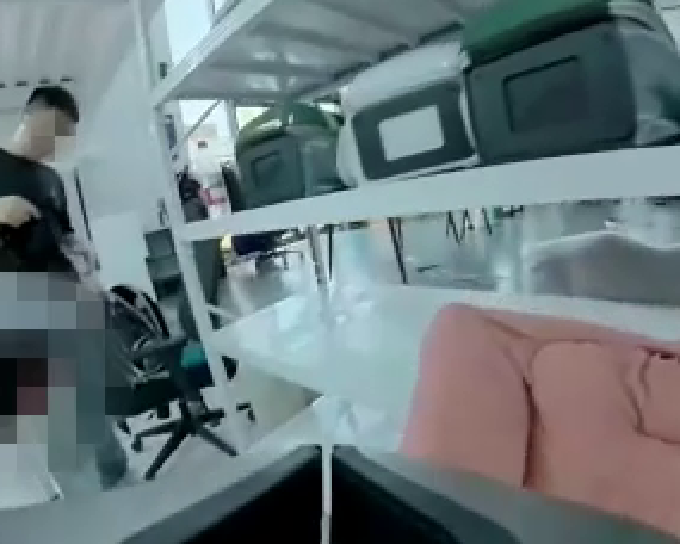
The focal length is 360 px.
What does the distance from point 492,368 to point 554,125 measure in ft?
1.069

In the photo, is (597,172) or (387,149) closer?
(597,172)

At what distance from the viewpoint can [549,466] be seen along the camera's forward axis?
321mm

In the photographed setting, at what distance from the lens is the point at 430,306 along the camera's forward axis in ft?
3.835

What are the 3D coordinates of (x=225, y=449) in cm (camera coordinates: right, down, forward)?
(-50.7, 79.2, 146.0)

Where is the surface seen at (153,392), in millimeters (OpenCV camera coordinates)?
(-749, 487, 1311)

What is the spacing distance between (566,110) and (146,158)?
4428mm

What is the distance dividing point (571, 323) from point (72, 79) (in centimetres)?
479.7

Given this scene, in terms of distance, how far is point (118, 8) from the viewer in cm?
211.4

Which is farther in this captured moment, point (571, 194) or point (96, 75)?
point (96, 75)

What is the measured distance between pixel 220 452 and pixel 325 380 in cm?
101.1

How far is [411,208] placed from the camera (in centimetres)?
50.0

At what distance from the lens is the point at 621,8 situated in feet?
0.956

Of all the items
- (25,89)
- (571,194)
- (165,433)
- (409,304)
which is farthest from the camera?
(25,89)

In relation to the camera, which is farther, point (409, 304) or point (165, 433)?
point (165, 433)

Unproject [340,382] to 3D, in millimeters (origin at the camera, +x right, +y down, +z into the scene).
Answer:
(0, 263, 828)

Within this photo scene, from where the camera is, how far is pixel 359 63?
3.620ft

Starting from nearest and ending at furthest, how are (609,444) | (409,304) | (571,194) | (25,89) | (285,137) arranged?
(609,444) → (571,194) → (285,137) → (409,304) → (25,89)

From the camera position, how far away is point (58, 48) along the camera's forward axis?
2.507 metres

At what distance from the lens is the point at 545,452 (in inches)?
13.00

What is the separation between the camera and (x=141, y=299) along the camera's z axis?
1.456m

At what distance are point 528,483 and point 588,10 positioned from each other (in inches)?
21.58

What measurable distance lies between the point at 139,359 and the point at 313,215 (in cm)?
96.1
